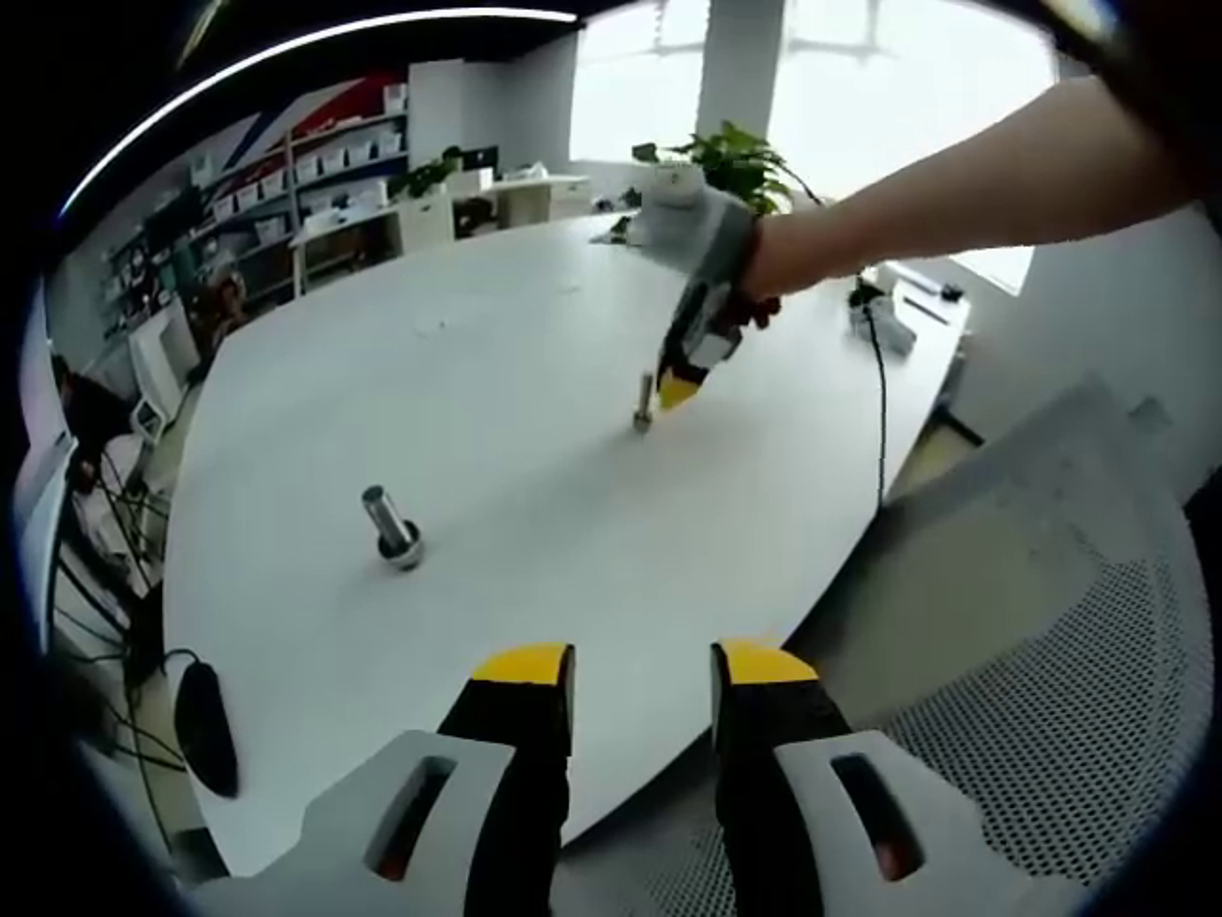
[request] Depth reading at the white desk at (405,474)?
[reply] 32.4 cm
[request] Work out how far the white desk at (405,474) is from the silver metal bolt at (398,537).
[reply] 9.8 cm
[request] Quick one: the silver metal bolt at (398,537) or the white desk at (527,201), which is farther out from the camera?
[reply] the white desk
